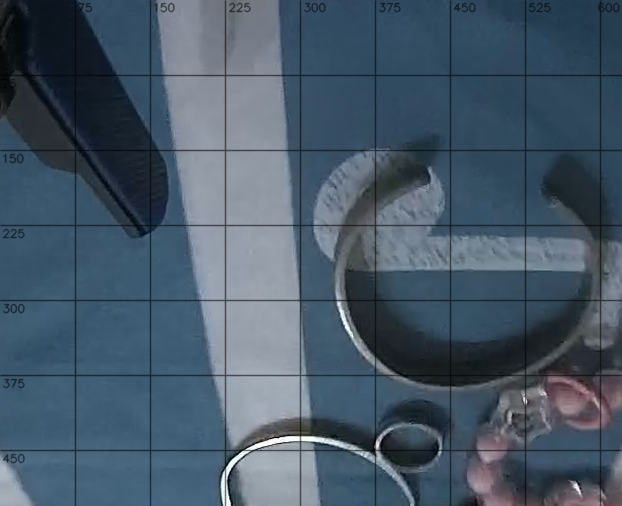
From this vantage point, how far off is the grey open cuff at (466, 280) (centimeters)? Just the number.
15.0

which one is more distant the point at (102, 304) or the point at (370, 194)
point at (102, 304)

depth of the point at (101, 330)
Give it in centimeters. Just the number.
17.2

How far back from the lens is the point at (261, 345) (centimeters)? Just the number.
16.8

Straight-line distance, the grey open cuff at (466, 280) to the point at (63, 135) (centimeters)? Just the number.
10.4

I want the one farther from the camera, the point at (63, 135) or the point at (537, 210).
point at (537, 210)

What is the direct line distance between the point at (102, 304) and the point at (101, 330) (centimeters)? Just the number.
0.9

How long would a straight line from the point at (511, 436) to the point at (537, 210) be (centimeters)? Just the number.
6.8

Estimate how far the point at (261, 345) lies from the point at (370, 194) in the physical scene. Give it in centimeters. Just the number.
5.5

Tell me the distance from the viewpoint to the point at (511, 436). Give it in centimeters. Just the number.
16.0

